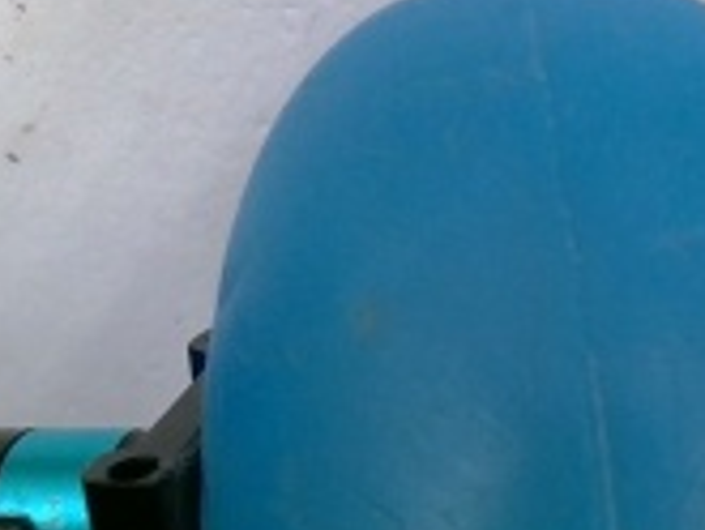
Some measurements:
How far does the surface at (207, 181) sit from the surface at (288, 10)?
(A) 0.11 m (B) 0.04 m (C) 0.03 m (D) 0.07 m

B

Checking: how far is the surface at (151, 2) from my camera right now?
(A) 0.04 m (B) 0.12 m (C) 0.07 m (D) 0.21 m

D

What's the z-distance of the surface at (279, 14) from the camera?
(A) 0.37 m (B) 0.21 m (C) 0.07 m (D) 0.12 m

B

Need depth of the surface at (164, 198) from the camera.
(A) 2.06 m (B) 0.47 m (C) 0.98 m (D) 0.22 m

D

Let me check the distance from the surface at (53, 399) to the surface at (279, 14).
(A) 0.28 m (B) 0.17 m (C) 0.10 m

C

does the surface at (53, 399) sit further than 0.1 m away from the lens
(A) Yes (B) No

A

